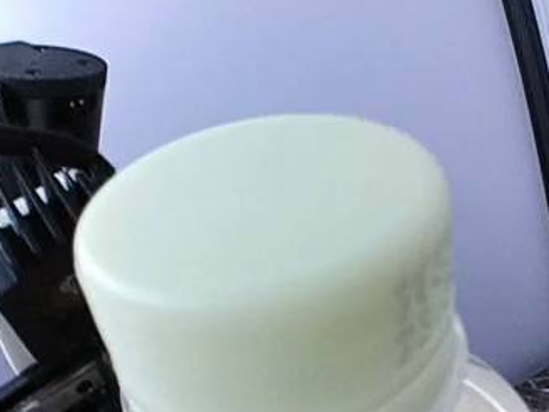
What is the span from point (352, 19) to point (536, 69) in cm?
26.4

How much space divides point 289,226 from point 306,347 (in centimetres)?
1.6

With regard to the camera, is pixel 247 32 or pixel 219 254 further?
pixel 247 32

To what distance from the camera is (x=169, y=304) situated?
6.8cm

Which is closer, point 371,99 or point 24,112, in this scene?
point 24,112

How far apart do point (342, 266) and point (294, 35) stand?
611 mm

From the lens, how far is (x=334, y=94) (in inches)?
26.09

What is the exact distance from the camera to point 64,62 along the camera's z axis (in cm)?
21.1

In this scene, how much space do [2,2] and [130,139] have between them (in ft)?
0.709

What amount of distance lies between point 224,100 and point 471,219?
356mm

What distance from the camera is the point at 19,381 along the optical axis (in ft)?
0.549

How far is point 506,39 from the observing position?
0.712 meters

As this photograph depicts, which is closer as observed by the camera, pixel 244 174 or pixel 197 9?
pixel 244 174

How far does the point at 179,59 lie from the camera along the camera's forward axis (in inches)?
24.21

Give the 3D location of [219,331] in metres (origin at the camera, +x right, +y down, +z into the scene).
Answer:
(-0.007, 0.015, 0.067)

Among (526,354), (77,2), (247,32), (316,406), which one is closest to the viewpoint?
(316,406)

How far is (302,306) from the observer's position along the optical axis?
0.066m

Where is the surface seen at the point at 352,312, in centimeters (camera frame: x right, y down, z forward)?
(0.9, 1.3, 6.7)

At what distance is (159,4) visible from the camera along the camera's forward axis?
60.2 cm

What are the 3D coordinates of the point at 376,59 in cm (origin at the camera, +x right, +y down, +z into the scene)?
(12.0, -17.9, 67.1)

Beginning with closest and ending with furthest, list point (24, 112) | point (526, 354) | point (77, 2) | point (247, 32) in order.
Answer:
point (24, 112) < point (77, 2) < point (247, 32) < point (526, 354)

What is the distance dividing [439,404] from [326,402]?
17 millimetres

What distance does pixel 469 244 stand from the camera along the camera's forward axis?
28.68 inches
